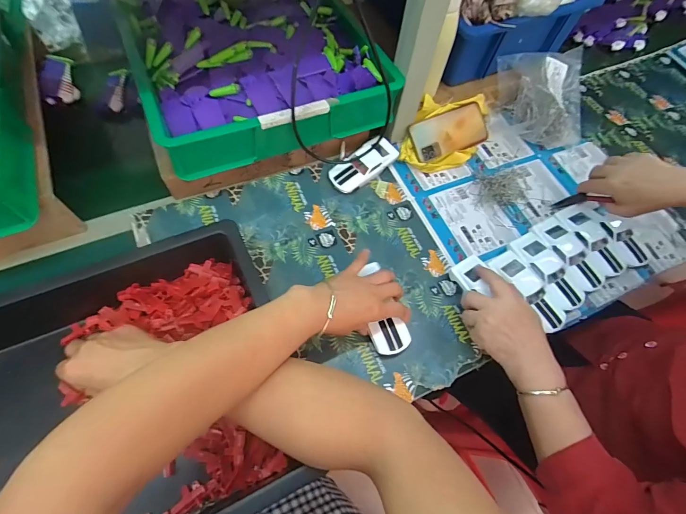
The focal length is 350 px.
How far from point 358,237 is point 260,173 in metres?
0.201

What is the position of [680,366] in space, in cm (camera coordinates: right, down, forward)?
(37.8, 12.3, 39.2)

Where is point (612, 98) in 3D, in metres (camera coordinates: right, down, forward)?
(0.584, -0.345, 0.759)

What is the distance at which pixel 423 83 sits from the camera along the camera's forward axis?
22.12 inches

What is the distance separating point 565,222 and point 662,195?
0.405 feet

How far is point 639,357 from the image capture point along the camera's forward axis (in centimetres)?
47.6

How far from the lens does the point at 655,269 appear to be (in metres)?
0.570

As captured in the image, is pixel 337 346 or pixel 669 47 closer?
pixel 337 346

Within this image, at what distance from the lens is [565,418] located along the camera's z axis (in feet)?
1.299

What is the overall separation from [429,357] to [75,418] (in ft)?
1.288

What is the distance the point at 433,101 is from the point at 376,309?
0.411m

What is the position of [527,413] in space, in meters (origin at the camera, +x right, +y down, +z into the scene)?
(0.224, 0.189, 0.424)

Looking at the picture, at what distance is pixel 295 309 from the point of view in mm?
359

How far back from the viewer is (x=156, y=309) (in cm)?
44.8

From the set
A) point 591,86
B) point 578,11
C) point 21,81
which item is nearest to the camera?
point 21,81

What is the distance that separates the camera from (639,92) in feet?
2.536

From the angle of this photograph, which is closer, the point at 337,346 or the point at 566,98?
the point at 337,346

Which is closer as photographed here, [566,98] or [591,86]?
[566,98]

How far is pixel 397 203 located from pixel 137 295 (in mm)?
412

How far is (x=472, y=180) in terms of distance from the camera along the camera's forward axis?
24.91 inches

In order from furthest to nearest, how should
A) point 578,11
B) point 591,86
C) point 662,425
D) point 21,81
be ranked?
point 591,86, point 578,11, point 21,81, point 662,425

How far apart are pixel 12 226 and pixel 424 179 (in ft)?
1.934

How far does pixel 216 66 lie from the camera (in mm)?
534
